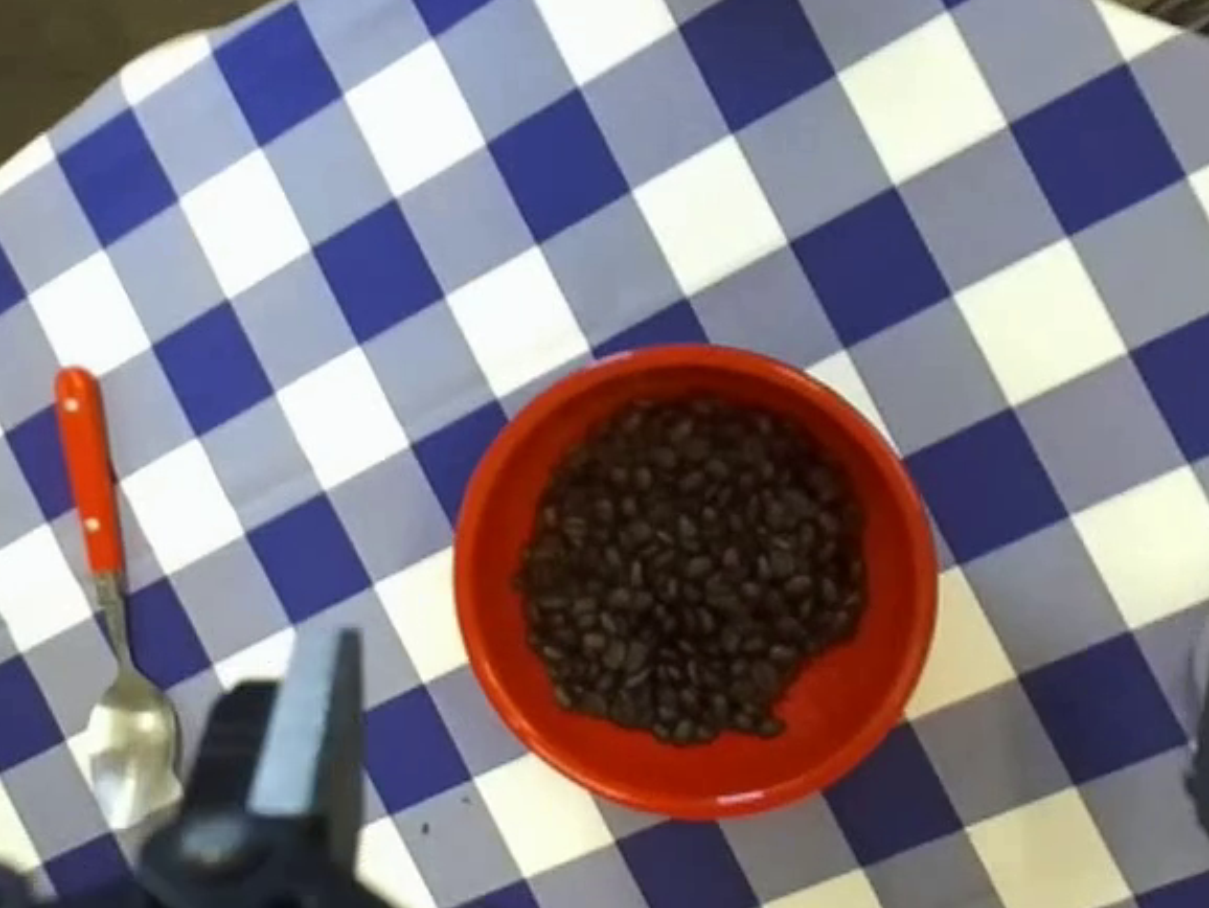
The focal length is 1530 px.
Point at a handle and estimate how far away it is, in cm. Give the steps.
Position in the image: (80, 398)
Opposite edges: (73, 370), (105, 572)
Size in the image = sqrt((105 - 73)^2 + (572 - 370)^2) = 205 px
True size: about 8.7 cm
Distance = focal length * true size / size in the image = 1530 * 8.7 / 205 = 64.9 cm
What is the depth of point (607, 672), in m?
0.574
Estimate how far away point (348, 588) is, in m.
0.633
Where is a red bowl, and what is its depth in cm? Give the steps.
Position in the image: (741, 775)
Opposite edges: (454, 581), (936, 581)
Size in the image = 936 - 454 = 482 px
True size: about 16.7 cm
Distance = focal length * true size / size in the image = 1530 * 16.7 / 482 = 53.0 cm
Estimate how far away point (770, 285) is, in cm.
56.2
